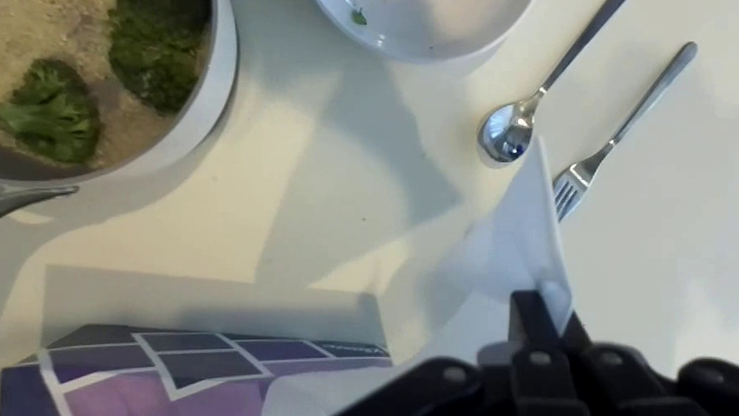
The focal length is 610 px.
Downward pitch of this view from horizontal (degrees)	85
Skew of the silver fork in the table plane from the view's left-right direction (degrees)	51
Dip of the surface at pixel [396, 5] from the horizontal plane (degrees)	7
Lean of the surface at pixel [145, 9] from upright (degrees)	76
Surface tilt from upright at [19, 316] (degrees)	90
